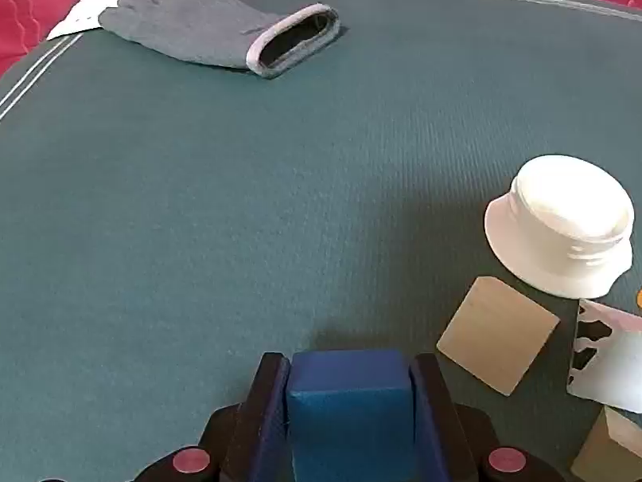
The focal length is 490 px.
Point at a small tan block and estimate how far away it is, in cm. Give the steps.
Location: (499, 327)
Opposite edges: (471, 373), (521, 294)
Span in the image = √((521 − 471)² + (373 − 294)²) = 93 px
Physical span ≈ 2.9 cm
Depth = focal length × physical span ÷ span in the image = 490 × 2.9 ÷ 93 = 15.3 cm
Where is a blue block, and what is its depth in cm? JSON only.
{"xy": [348, 403], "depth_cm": 10.2}
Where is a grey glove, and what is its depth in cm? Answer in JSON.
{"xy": [180, 18], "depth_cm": 30.3}
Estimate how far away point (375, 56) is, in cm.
29.8
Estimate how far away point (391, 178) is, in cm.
21.2
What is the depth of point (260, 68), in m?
0.258
